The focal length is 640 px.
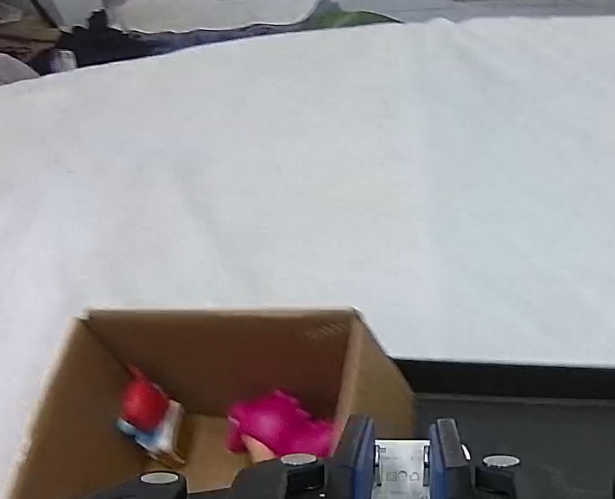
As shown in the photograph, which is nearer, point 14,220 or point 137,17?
point 14,220

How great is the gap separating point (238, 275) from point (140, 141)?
211mm

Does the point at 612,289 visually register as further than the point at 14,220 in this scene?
No

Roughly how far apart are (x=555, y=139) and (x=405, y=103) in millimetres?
128

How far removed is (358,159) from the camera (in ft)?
1.566

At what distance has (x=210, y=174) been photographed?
51.3cm

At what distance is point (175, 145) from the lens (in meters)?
0.552

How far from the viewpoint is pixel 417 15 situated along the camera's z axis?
1.451 m

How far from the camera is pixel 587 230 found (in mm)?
378

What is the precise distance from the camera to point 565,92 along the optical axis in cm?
46.7

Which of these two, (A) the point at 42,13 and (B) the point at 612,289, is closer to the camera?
(B) the point at 612,289

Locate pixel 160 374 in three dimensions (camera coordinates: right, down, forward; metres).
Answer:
(-0.078, 0.064, 0.327)

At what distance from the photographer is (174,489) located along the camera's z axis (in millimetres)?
87

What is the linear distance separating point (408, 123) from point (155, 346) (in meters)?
0.278

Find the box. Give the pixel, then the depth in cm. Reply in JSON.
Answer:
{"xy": [205, 364], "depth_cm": 31.0}

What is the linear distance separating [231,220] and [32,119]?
1.118ft

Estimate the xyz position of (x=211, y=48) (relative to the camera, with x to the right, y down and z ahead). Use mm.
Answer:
(-104, -208, 646)

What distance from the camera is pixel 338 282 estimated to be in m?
0.410
